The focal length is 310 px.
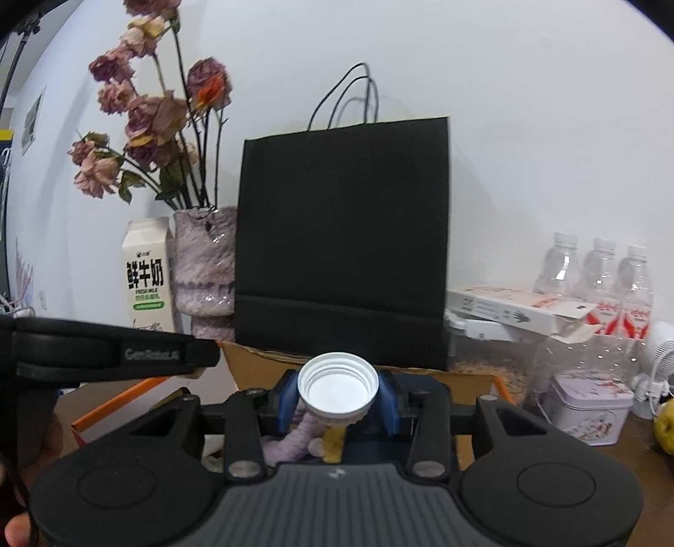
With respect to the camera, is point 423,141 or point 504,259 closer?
point 423,141

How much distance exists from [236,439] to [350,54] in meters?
0.51

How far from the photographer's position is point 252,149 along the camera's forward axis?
341 mm

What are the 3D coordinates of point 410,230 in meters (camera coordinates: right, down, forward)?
(0.069, -0.071, 0.289)

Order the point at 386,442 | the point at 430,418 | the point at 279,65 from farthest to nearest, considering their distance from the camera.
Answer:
1. the point at 279,65
2. the point at 386,442
3. the point at 430,418

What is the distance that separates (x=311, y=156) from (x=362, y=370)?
10.26 inches

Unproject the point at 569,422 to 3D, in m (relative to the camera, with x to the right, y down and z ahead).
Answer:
(0.243, 0.125, 0.245)

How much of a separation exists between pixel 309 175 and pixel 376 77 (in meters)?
0.21

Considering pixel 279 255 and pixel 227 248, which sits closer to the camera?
pixel 279 255

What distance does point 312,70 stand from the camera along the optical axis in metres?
0.39

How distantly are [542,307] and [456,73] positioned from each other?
336 mm

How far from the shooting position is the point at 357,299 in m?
0.33

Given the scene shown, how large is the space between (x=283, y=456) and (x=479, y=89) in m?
0.49

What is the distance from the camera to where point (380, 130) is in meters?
0.28

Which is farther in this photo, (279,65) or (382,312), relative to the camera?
(279,65)

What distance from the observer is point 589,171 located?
0.29m

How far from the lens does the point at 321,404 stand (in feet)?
0.43

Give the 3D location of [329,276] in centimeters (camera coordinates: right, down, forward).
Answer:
(-0.9, -3.0, 33.4)

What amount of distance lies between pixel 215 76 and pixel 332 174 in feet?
0.54

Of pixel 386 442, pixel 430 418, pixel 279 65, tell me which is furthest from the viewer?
pixel 279 65

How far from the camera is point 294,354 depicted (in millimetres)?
362

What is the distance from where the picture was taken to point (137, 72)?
20.51 inches

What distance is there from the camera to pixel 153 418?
0.239ft
